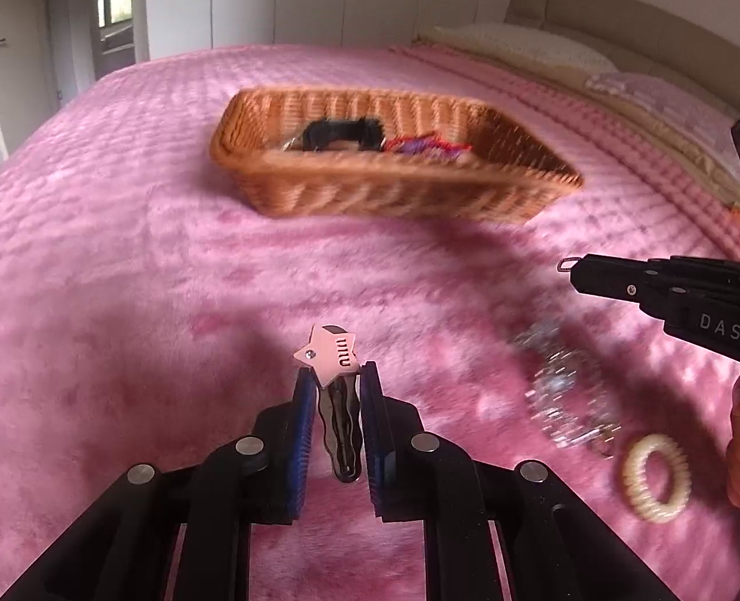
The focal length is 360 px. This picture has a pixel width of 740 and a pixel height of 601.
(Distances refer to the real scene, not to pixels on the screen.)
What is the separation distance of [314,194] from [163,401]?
15.6 cm

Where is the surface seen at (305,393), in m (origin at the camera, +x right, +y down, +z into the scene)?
(-0.019, 0.028, 0.103)

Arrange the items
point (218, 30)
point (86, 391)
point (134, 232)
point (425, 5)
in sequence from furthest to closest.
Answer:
point (425, 5) > point (218, 30) > point (134, 232) > point (86, 391)

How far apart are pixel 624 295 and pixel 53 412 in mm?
290

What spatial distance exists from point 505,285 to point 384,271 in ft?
0.27

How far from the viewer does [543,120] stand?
0.65 meters

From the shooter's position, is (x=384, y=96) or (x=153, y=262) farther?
(x=384, y=96)

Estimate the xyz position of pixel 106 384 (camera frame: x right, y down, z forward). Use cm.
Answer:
(-12.5, 4.2, 13.2)

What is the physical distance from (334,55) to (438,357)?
3.460 ft

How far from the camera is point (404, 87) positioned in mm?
611

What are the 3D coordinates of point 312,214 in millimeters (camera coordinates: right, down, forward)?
(-41, -62, 246)

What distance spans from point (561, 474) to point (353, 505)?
0.10 metres

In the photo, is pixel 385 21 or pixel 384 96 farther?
pixel 385 21

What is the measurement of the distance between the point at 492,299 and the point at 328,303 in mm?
103

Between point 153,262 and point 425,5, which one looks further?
point 425,5

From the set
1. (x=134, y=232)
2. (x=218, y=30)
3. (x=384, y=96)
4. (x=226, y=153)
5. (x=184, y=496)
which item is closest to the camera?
(x=184, y=496)

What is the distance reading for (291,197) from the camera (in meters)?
0.22

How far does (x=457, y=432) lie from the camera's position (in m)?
0.15

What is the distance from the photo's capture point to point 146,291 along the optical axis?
6.96 inches

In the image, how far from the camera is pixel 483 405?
0.16m

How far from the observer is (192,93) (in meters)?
0.49

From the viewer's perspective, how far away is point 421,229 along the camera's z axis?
0.848 ft

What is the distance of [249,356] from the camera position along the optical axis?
0.16m
